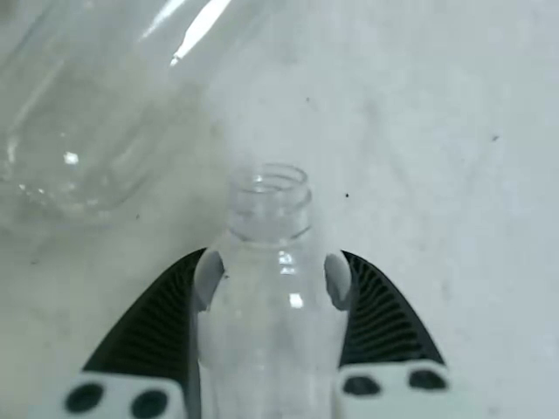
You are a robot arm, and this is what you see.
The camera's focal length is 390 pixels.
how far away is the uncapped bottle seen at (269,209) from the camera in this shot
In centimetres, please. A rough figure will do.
13 centimetres.
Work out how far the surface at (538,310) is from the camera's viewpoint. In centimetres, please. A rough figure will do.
15 centimetres.
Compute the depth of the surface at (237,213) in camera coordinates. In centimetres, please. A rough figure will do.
13 centimetres.
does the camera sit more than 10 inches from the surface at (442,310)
No.
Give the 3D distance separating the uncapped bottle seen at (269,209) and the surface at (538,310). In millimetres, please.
109 millimetres.
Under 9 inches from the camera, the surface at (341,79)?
Yes.
